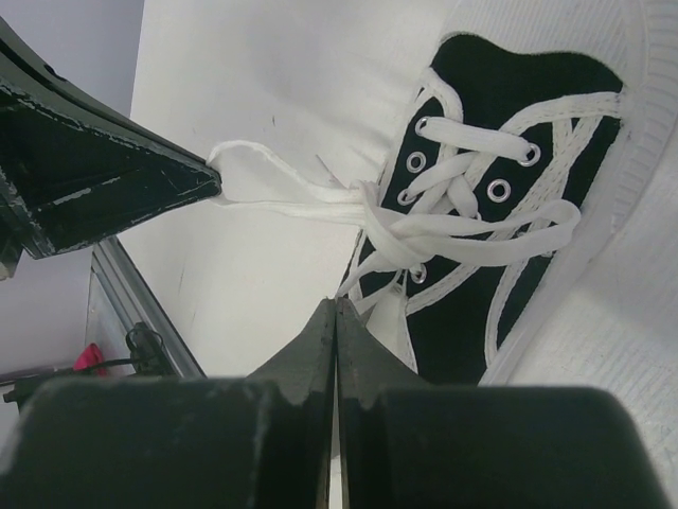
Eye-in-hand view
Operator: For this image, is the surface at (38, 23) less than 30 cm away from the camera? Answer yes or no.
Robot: no
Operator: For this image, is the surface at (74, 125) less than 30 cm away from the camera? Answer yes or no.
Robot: yes
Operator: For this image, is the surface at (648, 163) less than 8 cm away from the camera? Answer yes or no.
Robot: no
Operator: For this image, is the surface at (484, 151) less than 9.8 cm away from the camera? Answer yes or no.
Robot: no
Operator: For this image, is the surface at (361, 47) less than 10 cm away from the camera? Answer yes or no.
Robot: no
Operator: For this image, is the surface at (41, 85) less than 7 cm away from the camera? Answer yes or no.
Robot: no
